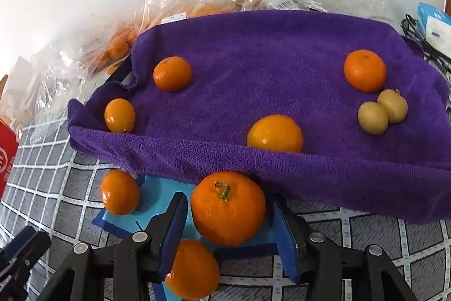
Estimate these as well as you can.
Reading the objects left to right like words in a sentence, does the small yellow fruit seen at (x=372, y=114) come after or before the large orange seen at (x=227, y=202)?
=> After.
If the small yellow fruit seen at (x=372, y=114) and the large orange seen at (x=227, y=202) traded places, would the small yellow fruit seen at (x=372, y=114) end up to the left or right of the large orange seen at (x=227, y=202)?
=> Left.
